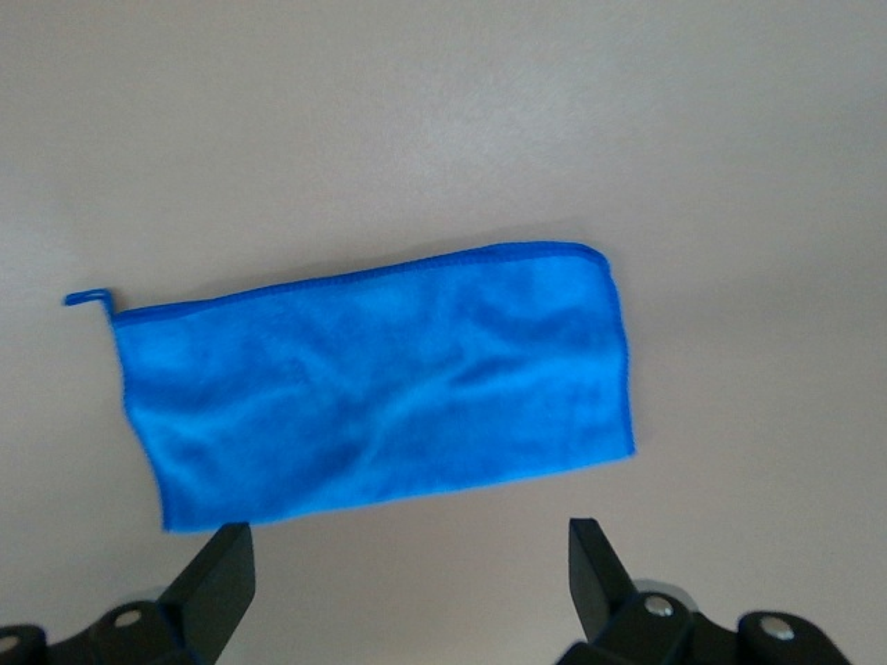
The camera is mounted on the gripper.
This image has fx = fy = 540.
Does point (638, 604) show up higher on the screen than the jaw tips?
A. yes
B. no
B.
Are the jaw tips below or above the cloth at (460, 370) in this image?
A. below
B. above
A.
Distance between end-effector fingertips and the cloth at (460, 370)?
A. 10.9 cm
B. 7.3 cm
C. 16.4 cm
C.
